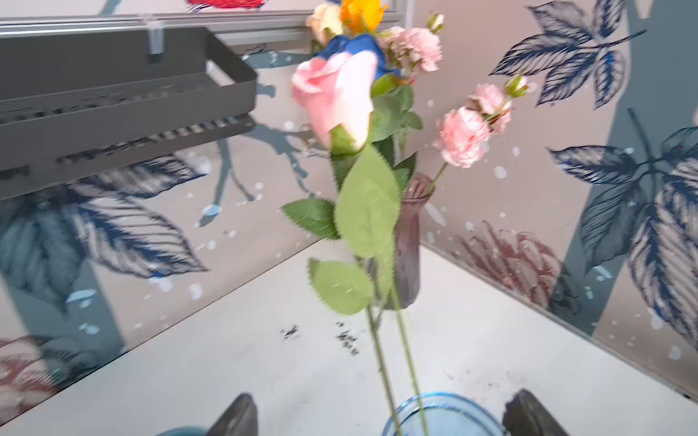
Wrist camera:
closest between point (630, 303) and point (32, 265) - point (32, 265)
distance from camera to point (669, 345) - 58.9cm
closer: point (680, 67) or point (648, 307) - point (680, 67)
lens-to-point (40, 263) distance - 49.8cm
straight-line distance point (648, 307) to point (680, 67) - 35.7cm
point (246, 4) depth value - 53.8cm
